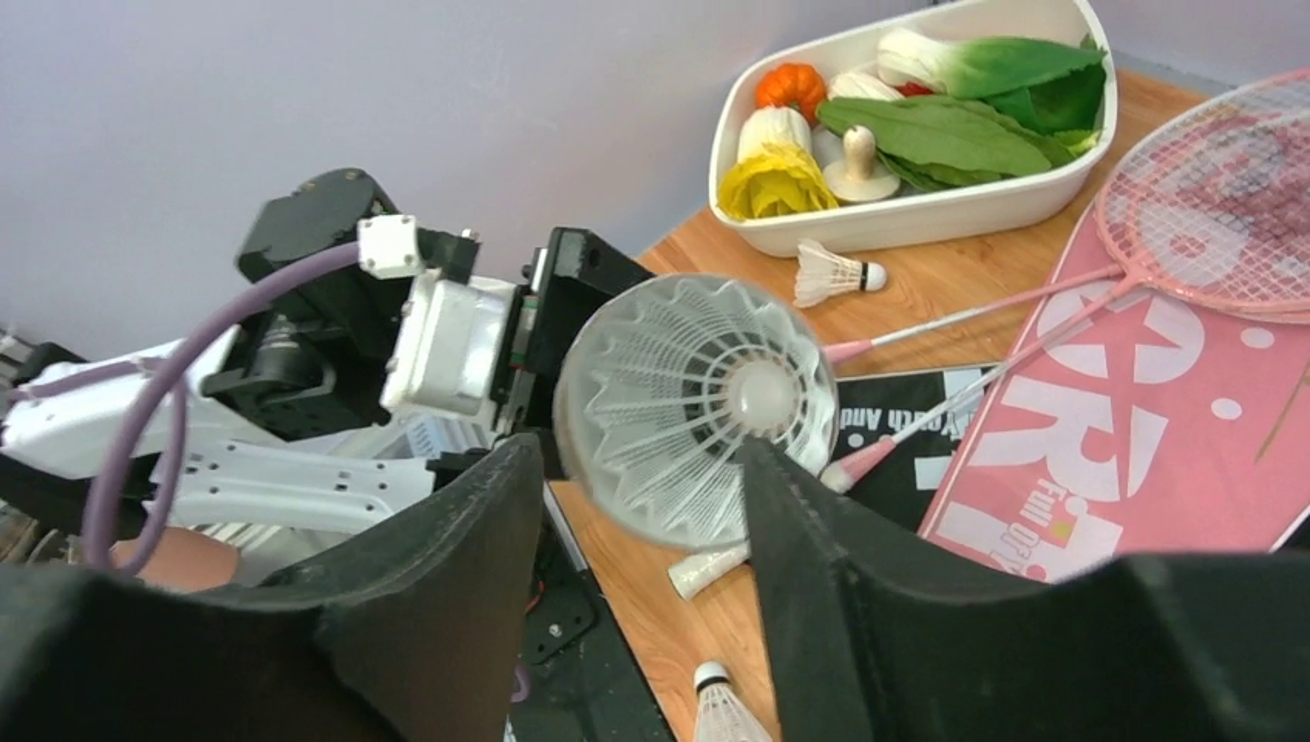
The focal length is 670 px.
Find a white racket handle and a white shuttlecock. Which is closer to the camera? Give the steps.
White racket handle: at (702, 568), depth ~ 52.5 cm
White shuttlecock: at (830, 274), depth ~ 61.8 cm
Comparison: 52.5 < 61.8
Closer: white racket handle
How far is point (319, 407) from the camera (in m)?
0.341
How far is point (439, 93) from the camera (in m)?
0.642
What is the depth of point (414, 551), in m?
0.082
